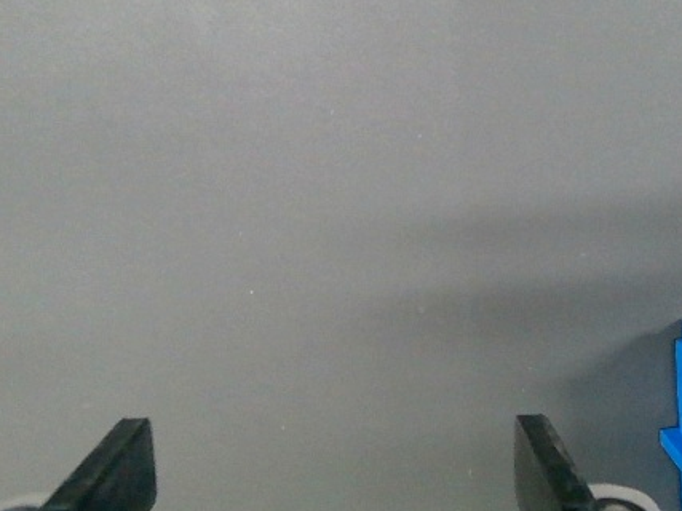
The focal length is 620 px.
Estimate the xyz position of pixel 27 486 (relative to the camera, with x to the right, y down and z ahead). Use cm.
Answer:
(-32.3, 23.8, 66.8)

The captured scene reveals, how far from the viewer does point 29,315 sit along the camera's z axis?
61.2 centimetres

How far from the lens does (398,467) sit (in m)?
0.64

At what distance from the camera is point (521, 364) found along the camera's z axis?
596 mm

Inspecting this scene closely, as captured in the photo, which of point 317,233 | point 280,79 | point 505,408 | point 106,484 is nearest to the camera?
point 106,484

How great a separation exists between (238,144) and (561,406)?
399mm

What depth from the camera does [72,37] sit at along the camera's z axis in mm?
533

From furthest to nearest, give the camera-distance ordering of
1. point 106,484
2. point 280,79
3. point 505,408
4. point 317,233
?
point 505,408 > point 317,233 > point 280,79 > point 106,484

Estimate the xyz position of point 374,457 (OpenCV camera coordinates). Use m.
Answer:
(0.035, 0.204, 0.635)

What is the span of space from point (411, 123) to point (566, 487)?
450 millimetres

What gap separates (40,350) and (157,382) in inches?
4.59

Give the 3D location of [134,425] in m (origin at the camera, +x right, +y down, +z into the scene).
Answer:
(-0.048, 0.040, 0.150)

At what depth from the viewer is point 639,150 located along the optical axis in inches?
20.83

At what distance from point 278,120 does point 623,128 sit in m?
0.30

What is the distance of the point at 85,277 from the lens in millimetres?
597

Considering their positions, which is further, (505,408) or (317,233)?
(505,408)

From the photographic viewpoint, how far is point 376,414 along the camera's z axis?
621mm

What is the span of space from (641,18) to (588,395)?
1.158ft

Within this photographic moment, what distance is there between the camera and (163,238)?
582mm

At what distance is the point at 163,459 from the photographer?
0.65 m

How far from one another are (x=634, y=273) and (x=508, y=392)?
6.50 inches

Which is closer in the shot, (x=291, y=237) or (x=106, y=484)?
(x=106, y=484)
